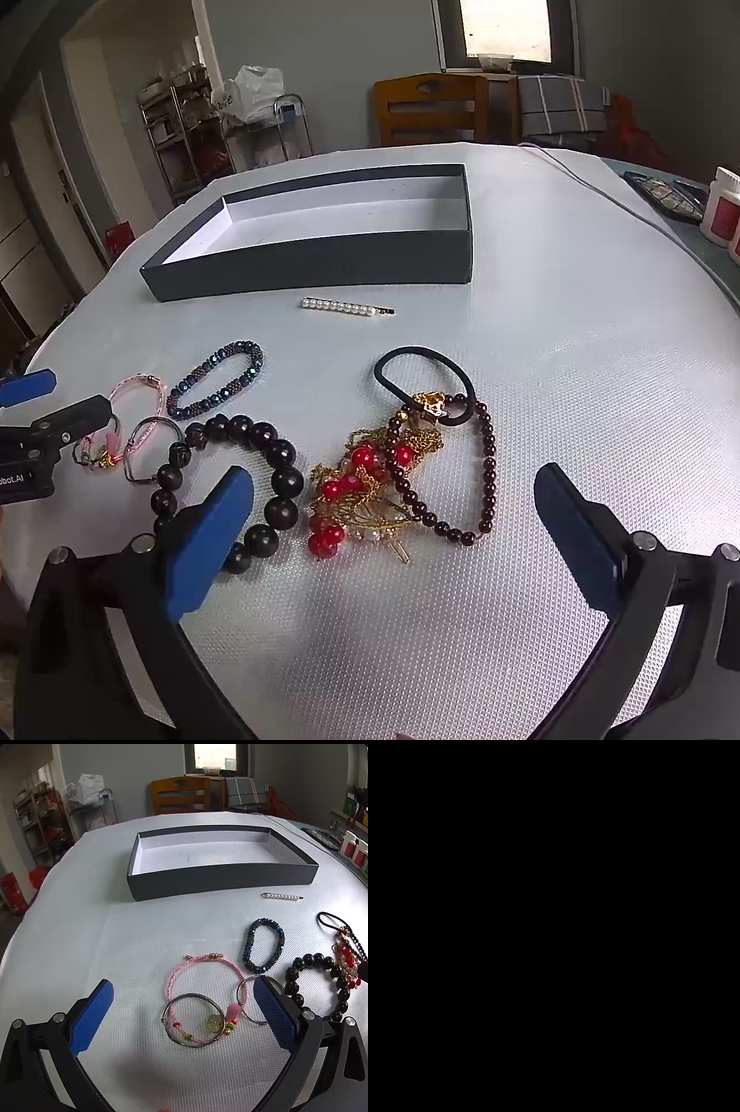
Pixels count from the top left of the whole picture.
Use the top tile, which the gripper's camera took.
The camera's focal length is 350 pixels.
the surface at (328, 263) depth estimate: 23.6 cm
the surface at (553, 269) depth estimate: 22.9 cm
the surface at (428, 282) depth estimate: 23.5 cm
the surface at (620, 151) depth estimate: 73.6 cm
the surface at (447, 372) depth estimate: 18.0 cm
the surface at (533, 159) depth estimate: 43.0 cm
